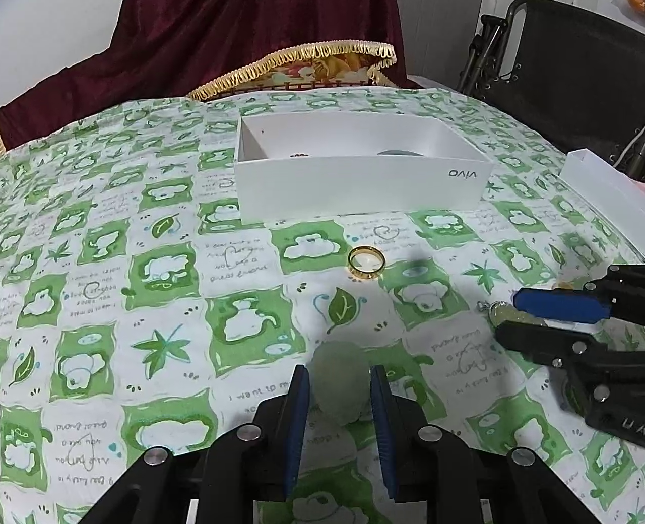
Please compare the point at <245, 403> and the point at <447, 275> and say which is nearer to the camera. point at <245, 403>
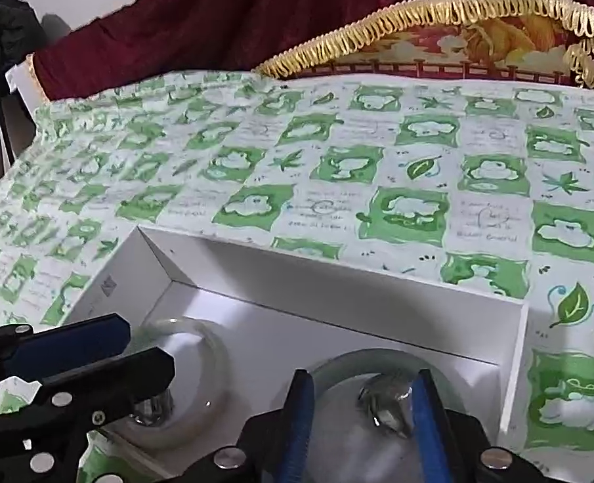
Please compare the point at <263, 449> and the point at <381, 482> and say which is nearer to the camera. point at <263, 449>
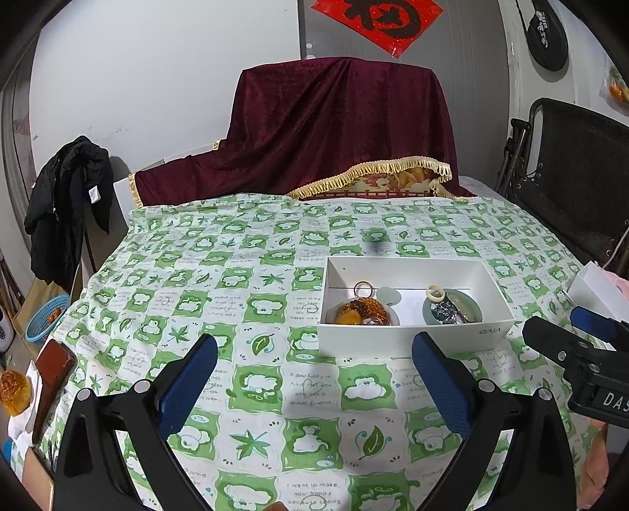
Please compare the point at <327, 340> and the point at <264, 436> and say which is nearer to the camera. point at <264, 436>
